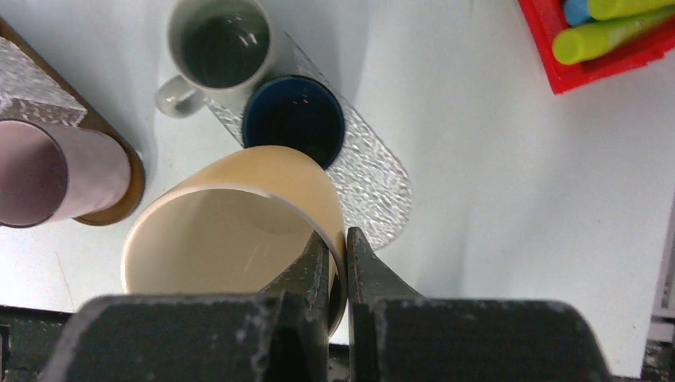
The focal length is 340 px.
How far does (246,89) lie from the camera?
0.290m

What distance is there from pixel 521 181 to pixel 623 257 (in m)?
0.144

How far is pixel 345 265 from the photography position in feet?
0.321

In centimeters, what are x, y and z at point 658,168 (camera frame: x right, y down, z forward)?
(34.3, -2.6, 36.5)

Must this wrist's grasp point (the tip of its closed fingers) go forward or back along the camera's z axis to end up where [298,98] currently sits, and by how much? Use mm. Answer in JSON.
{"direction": "forward", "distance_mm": 183}

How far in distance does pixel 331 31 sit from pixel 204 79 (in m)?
0.143

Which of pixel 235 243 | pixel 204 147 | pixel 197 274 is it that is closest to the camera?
pixel 197 274

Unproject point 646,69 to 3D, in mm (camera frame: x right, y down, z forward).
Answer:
(321, -129, 355)

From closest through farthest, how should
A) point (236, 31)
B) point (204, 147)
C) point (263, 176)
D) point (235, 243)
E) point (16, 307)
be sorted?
point (263, 176) < point (235, 243) < point (236, 31) < point (204, 147) < point (16, 307)

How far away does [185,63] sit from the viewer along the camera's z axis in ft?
0.982

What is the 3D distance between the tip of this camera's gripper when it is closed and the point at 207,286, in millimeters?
66

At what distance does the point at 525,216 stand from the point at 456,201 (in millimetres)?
78

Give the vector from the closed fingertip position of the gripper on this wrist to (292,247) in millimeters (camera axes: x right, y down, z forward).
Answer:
(-26, 13, 39)

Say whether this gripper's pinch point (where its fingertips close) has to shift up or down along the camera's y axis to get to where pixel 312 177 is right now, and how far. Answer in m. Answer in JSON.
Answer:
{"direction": "up", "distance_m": 0.024}

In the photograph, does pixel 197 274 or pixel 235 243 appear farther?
pixel 235 243

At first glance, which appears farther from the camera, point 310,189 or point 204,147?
point 204,147

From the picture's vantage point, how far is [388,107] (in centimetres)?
36.8

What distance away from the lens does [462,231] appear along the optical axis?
378 mm

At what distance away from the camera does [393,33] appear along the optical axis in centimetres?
36.1

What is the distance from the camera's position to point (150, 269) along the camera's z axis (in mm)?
132

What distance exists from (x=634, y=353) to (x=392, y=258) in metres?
0.297

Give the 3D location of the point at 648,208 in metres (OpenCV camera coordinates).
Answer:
(0.336, 0.018, 0.369)

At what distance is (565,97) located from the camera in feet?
1.184

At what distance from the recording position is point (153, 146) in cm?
38.0

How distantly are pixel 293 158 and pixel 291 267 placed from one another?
0.064 m

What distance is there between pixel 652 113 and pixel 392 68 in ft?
0.917

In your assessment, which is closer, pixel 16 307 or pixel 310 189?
pixel 310 189
